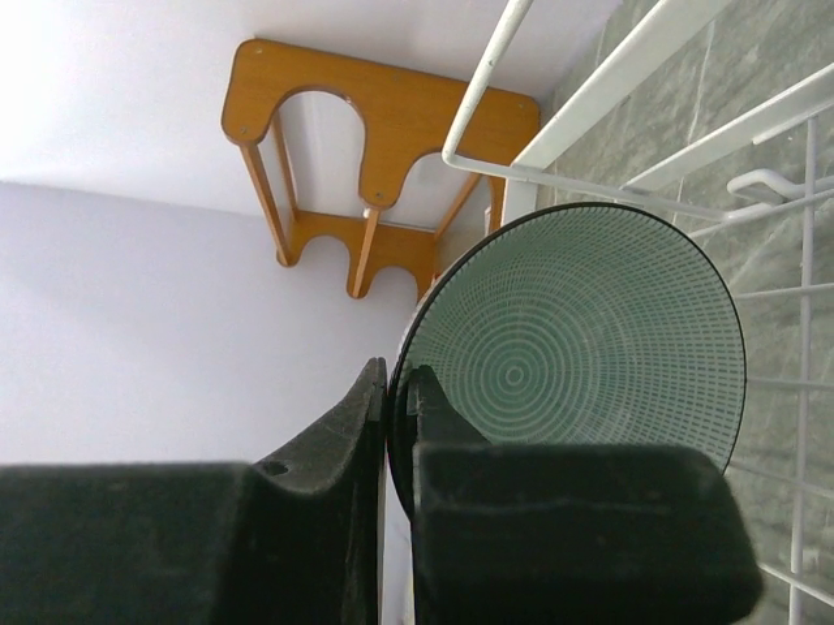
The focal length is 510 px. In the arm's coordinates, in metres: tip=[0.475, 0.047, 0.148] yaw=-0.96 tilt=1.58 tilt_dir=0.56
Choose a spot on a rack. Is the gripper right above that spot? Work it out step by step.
Rack: pixel (673, 22)
Where the gripper would land: (643, 394)
Gap right in the image ~ 0.090 m
Gap up in the image ~ 0.045 m
Image right, in the arm's axes = (cos(yaw), sin(yaw)) = (cos(-0.96), sin(-0.96)) = (0.574, -0.819)
Image up, in the arm's axes = (-sin(yaw), cos(yaw)) = (0.819, 0.574)
Move = gap right * image right + gap up * image up = 0.090 * (0.574, -0.819) + 0.045 * (0.819, 0.574) = (0.089, -0.048) m
Target = tip + move = (0.475, 0.047) + (0.089, -0.048) = (0.564, -0.001) m
Distance to move = sqrt(0.089**2 + (-0.048)**2) = 0.101 m
Lined up (within 0.02 m)? 0.101 >= 0.02, so no
